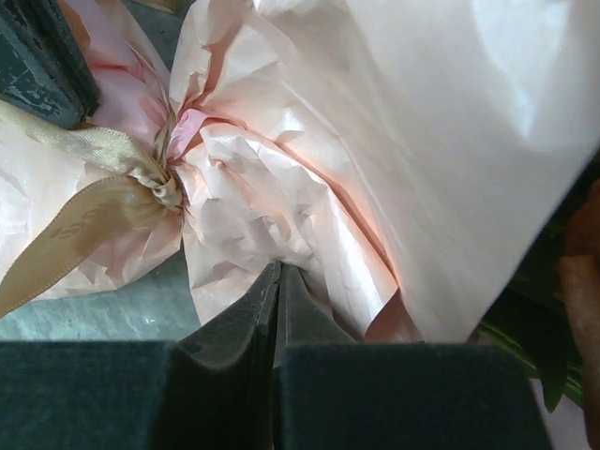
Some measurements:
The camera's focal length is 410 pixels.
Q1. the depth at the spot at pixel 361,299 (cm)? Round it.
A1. 10

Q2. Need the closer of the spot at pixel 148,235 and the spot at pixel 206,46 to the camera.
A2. spot at pixel 206,46

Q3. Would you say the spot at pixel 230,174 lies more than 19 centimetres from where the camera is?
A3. No.

